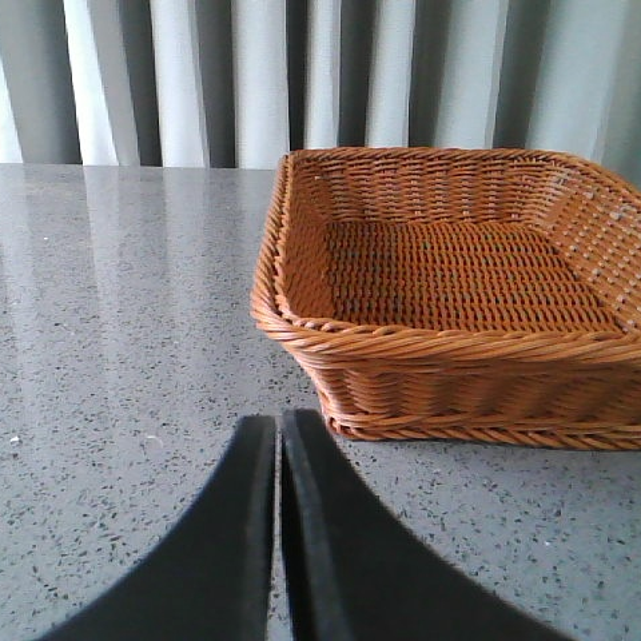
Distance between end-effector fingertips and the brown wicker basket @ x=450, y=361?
Estimated at 15.2 cm.
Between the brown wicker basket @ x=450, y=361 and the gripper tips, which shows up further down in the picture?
In the picture, the gripper tips appear further down.
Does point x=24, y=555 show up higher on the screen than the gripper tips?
No.
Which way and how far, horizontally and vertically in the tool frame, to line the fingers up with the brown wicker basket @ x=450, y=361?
Go 6.4 cm to the right and 4.2 cm down.
